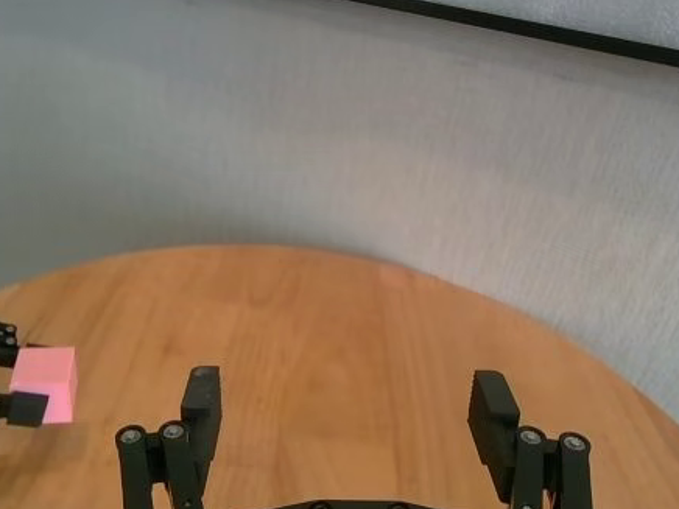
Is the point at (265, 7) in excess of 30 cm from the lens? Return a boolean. true
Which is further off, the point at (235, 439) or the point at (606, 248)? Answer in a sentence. That would be the point at (606, 248).
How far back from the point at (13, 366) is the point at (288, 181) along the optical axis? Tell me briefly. 30.6 cm farther.
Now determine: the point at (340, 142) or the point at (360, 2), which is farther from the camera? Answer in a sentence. The point at (340, 142) is the more distant one.
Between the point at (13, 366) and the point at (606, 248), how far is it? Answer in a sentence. I get 44.8 cm.
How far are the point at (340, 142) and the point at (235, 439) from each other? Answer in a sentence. They're about 31.7 cm apart.
